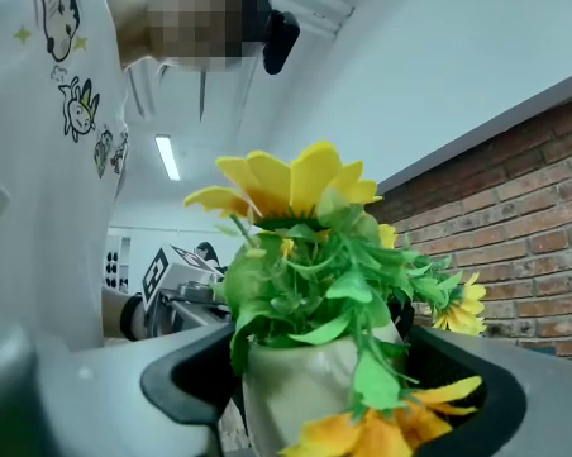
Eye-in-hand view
Query: Which object has the greater depth, the spot at pixel (217, 147) or the spot at pixel (171, 195)? Tell me briefly.
Result: The spot at pixel (171, 195), by depth.
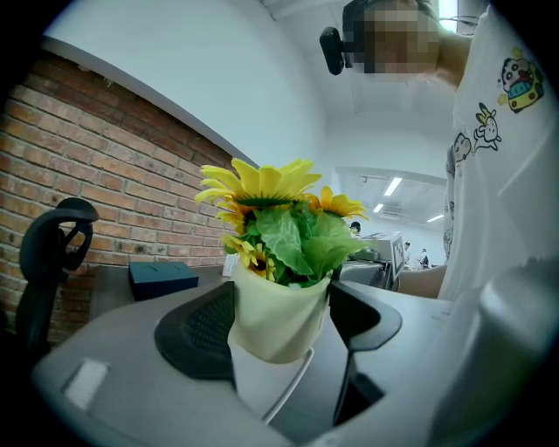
Query: Which object has the greater depth, the spot at pixel (310, 127) or the spot at pixel (326, 152)? Tell me briefly.
Result: The spot at pixel (326, 152), by depth.
